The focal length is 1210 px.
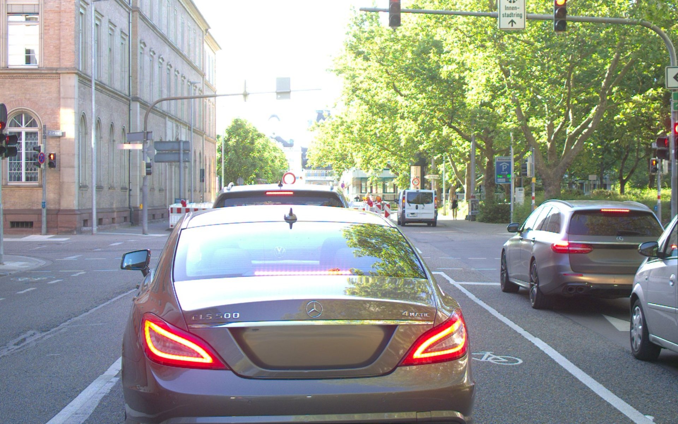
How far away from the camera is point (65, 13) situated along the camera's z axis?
44.3 metres

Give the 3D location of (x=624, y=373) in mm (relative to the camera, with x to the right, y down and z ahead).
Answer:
(2513, 1437, 10576)

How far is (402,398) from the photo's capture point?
5629mm

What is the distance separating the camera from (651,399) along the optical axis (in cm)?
918

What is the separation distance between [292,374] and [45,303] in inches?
480

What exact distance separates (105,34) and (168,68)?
19188mm

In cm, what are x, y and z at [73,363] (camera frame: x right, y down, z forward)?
(-239, 141, 1099)

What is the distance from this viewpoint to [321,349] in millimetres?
5724

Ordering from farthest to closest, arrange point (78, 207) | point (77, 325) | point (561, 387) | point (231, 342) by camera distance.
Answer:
point (78, 207), point (77, 325), point (561, 387), point (231, 342)

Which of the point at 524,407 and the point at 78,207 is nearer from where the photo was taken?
the point at 524,407

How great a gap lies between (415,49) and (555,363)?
63199mm

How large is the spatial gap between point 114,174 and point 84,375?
132 ft

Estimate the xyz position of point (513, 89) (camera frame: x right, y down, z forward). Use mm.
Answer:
(7761, -5127, 53078)

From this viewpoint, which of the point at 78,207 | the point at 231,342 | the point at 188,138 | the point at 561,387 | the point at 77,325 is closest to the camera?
the point at 231,342

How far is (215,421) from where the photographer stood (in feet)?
18.3

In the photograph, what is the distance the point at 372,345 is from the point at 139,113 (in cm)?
5170

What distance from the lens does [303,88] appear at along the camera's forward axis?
4775 centimetres

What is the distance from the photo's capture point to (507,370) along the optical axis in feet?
34.6

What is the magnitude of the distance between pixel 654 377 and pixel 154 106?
165 ft

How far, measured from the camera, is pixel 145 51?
5670cm

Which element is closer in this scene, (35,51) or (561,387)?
(561,387)

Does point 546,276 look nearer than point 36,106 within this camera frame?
Yes

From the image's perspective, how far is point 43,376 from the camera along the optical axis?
34.0 feet
